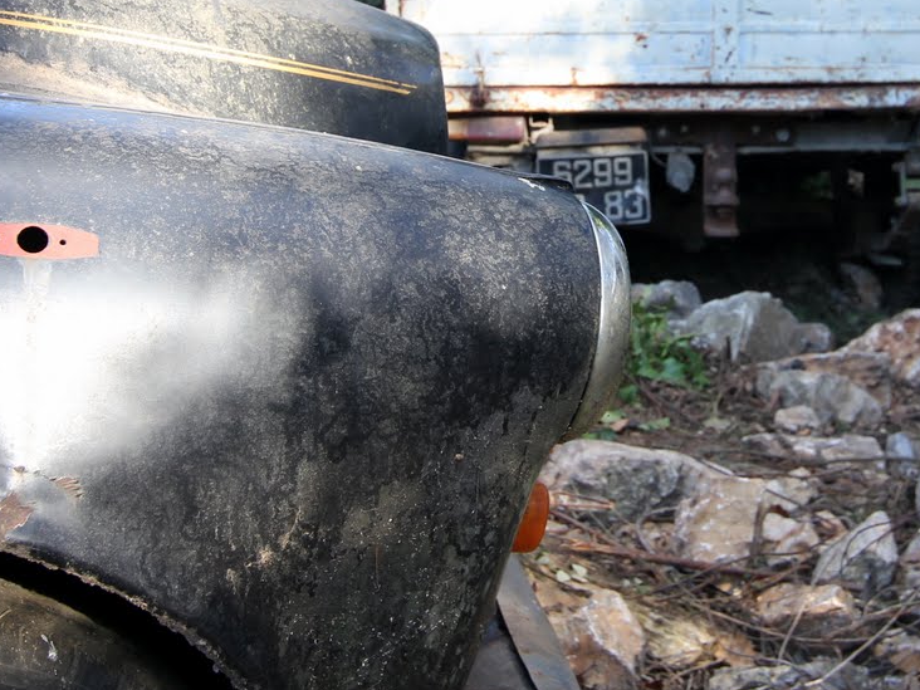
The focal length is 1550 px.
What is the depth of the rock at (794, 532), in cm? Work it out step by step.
Endpoints: (759, 537), (820, 538)
True size ≈ 14.2 cm
Size in pixels = √((820 - 759)² + (538 - 537)²) = 61 px
Depth = focal length · true size / size in pixels = 1550 · 14.2 / 61 = 360.8 cm
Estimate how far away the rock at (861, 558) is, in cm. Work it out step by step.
Endpoints: (815, 566), (898, 566)
True size ≈ 17.9 cm
Size in pixels = 898 - 815 = 83 px
Depth = focal length · true size / size in pixels = 1550 · 17.9 / 83 = 334.3 cm
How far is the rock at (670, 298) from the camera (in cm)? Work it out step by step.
Endpoints: (631, 296), (701, 299)
True size ≈ 28.3 cm
Size in pixels = √((701 - 631)² + (299 - 296)²) = 70 px
Depth = focal length · true size / size in pixels = 1550 · 28.3 / 70 = 626.6 cm
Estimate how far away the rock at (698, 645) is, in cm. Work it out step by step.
Endpoints: (645, 641), (754, 649)
True size ≈ 21.5 cm
Size in pixels = √((754 - 645)² + (649 - 641)²) = 109 px
Depth = focal length · true size / size in pixels = 1550 · 21.5 / 109 = 305.7 cm
